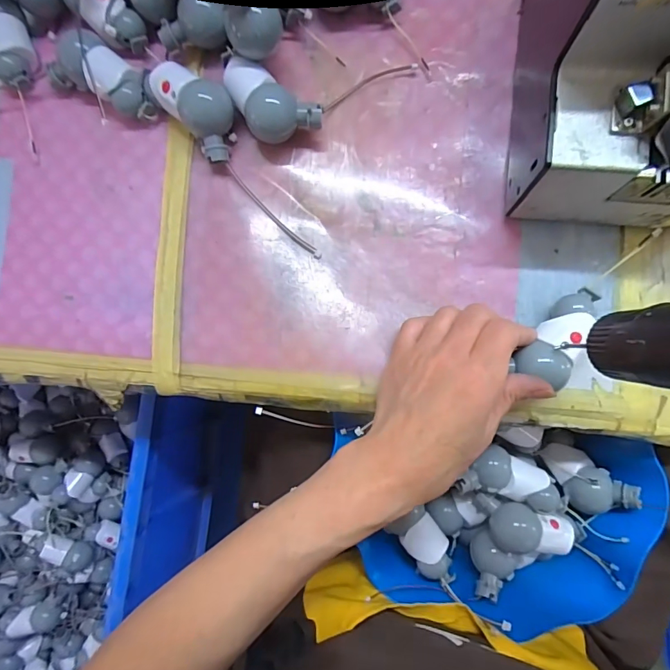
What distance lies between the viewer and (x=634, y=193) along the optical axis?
0.242 meters

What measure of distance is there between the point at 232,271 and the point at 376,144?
14.2cm

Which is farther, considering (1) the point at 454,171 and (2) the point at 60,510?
(2) the point at 60,510

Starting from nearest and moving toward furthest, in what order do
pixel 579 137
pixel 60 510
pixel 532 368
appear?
pixel 579 137 < pixel 532 368 < pixel 60 510

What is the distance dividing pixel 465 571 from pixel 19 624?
0.551m

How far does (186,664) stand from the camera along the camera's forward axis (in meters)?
0.227

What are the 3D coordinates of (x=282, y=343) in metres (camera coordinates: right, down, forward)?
(-0.038, 0.006, 0.306)

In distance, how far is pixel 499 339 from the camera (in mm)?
244

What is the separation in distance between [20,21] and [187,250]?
22.0cm

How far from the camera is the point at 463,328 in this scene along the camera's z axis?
0.260m

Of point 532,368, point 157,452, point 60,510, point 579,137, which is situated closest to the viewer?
point 579,137

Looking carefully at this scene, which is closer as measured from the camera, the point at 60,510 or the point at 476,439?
the point at 476,439

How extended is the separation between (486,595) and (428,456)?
0.176m

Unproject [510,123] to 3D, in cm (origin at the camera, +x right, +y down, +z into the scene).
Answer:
(12.7, -15.3, 30.8)

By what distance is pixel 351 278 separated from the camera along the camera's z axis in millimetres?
307

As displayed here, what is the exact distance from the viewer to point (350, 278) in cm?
30.7

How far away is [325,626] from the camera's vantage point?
31.0 cm

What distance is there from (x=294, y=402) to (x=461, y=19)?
1.016 feet

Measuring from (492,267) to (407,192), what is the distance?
0.082m

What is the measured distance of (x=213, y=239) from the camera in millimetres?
314

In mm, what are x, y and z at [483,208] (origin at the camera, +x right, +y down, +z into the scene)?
(107, -91, 307)

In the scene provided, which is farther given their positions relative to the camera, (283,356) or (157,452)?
(157,452)

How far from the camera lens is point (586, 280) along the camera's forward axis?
296mm
